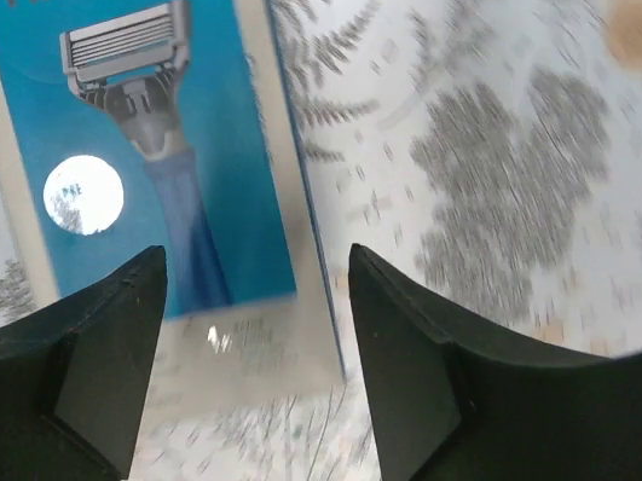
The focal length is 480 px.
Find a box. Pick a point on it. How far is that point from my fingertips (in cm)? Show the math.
Where the fingertips would meet: at (257, 257), depth ~ 14.9 cm
Box: at (122, 58), depth ~ 17.2 cm
Ahead = object depth - fingertip depth = 17.2 - 14.9 = 2.3 cm
Right of the fingertips ~ -4.9 cm
Down from the fingertips ~ -6.9 cm
Straight-line distance = sqrt(ahead**2 + right**2 + down**2) = sqrt(2.3**2 + (-4.9)**2 + (-6.9)**2) = 8.8 cm
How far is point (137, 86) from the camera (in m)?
0.173
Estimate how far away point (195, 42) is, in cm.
17.1
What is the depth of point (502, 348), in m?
0.071
